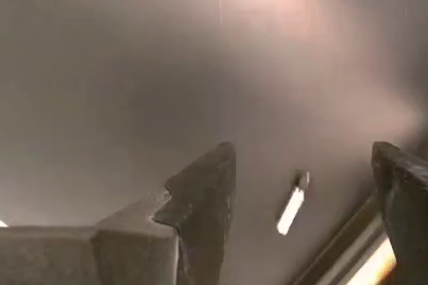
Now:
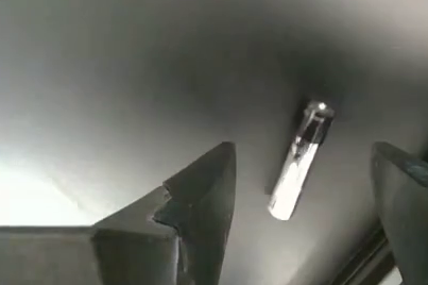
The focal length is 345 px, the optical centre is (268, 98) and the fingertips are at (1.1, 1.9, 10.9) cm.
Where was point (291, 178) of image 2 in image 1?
[291, 207]
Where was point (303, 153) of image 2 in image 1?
[298, 195]
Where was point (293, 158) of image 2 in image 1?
[293, 197]
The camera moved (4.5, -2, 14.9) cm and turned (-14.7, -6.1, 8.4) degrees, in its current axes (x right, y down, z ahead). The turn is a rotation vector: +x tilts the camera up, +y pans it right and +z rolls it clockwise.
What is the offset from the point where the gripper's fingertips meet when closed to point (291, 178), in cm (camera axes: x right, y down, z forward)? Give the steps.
Match in image 1: (291, 207)
Lens distortion: small
With the camera's turn undone = (291, 207) rotated by (14.7, 6.1, -8.4) degrees = (335, 109)
Disparity in y = 109 - 178 = -69 px
Pixels from centre = 109 - 98 = 11 px
Depth = (focal length * move down - pixels from centre * move ahead) / disparity = (345 * (-2) - 11 * 14.9) / (-69) = (-690 - 163.9) / (-69) = -853.9 / (-69) = 12.4 cm
Right of the camera = (x - centre x) * depth / focal length = (291 - 268) * 12.4 / 345 = 0.8 cm
Down from the camera = (y - centre y) * depth / focal length = (178 - 98) * 12.4 / 345 = 2.9 cm
From the fingertips = (right, down, depth) - fingertips = (0.8, 2.9, 12.4) - (1.1, 1.9, 10.9) = (-0.3, 1.0, 1.5) cm
Between the fingers? maybe
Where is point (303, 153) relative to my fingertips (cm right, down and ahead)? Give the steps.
Match in image 1: (298, 195)
Lens distortion: small
With the camera's turn undone = (298, 195) rotated by (14.7, 6.1, -8.4) degrees = (341, 97)
Disparity in y = 97 - 153 = -56 px
Pixels from centre = 97 - 98 = -1 px
Depth = (focal length * move down - pixels from centre * move ahead) / disparity = (345 * (-2) - (-1) * 14.9) / (-56) = (-690 - (-14.9)) / (-56) = -675.1 / (-56) = 12.1 cm
Right of the camera = (x - centre x) * depth / focal length = (303 - 268) * 12.1 / 345 = 1.2 cm
Down from the camera = (y - centre y) * depth / focal length = (153 - 98) * 12.1 / 345 = 1.9 cm
From the fingertips = (right, down, depth) - fingertips = (1.2, 1.9, 12.1) - (1.1, 1.9, 10.9) = (0.1, 0.0, 1.2) cm
Between the fingers? maybe
